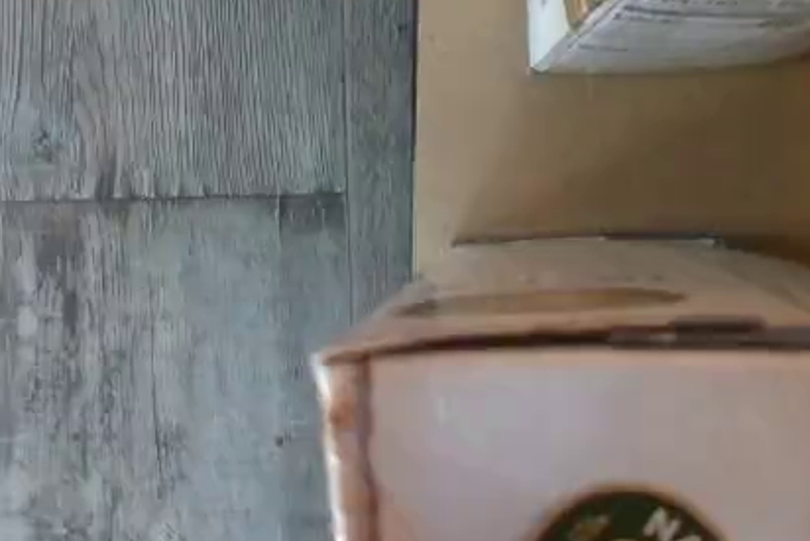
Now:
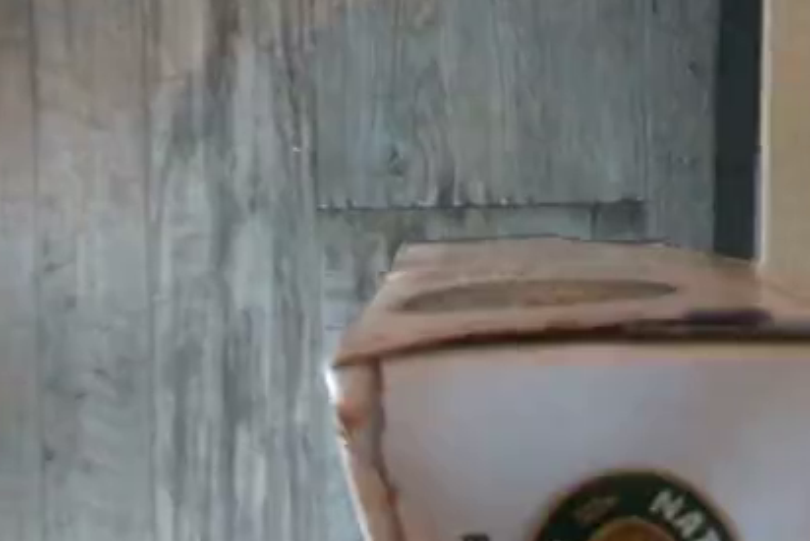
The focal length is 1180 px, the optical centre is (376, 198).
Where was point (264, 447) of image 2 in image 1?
out of view
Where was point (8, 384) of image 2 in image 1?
out of view
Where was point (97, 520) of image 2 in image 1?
out of view
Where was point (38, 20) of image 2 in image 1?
out of view
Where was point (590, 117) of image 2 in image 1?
[280, 89]
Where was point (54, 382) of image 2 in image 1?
out of view
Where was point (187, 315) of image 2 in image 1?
out of view
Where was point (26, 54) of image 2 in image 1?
out of view
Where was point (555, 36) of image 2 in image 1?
out of view
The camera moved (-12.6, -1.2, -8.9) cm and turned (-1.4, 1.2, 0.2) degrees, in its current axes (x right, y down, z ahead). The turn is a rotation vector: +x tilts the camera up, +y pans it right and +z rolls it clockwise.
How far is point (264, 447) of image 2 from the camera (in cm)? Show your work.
Same point in image 1: out of view, so can't triangulate
Depth by eye ≈ 48.2 cm
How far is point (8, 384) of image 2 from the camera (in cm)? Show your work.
Same point in image 1: out of view, so can't triangulate
Depth by eye ≈ 49.1 cm
